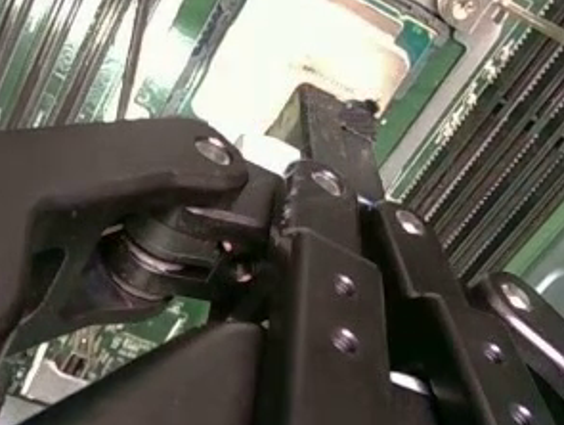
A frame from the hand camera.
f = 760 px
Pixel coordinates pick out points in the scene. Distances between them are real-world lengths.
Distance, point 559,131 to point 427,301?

10.8 cm

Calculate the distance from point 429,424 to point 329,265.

2.2 cm

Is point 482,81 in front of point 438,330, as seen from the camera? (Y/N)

N

